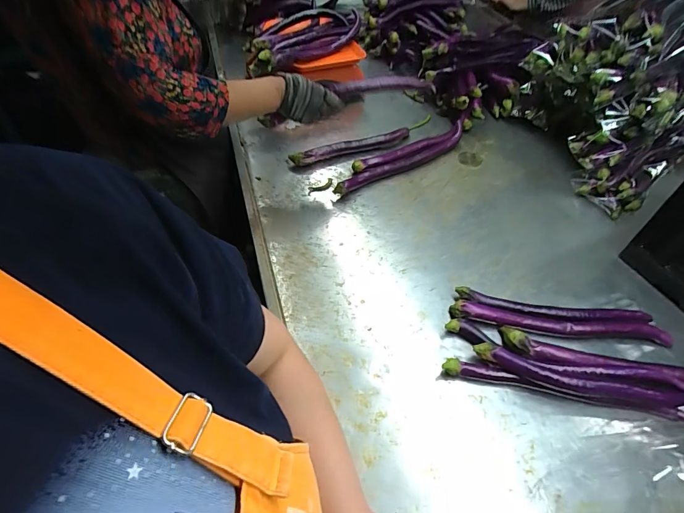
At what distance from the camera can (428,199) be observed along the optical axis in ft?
2.804

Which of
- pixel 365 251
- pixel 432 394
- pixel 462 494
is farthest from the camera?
pixel 365 251

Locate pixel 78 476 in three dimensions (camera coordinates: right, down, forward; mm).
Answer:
(-104, 88, 148)

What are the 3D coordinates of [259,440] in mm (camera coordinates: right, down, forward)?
(-48, 107, 215)

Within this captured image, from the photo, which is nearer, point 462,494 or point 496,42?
point 462,494

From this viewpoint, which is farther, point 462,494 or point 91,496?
point 462,494

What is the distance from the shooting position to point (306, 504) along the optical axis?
238mm

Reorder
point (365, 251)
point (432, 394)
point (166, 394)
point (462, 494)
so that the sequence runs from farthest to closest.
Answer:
point (365, 251), point (432, 394), point (462, 494), point (166, 394)

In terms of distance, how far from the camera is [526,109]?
1053mm

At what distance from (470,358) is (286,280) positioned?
0.349 meters

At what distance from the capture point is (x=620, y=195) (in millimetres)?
851

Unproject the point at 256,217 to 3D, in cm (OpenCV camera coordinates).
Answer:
(-18.6, -8.4, 80.8)

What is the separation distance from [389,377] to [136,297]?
0.460m

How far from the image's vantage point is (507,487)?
0.501 metres

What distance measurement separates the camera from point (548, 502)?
1.601 ft

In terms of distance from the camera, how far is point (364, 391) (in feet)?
1.863

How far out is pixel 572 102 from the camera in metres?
0.934

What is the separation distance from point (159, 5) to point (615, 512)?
106.0cm

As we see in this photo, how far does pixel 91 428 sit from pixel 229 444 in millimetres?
68

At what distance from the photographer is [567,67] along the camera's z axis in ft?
2.797

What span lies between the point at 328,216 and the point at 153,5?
499 millimetres

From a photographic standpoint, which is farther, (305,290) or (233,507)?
(305,290)

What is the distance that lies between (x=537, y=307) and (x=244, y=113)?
27.71 inches
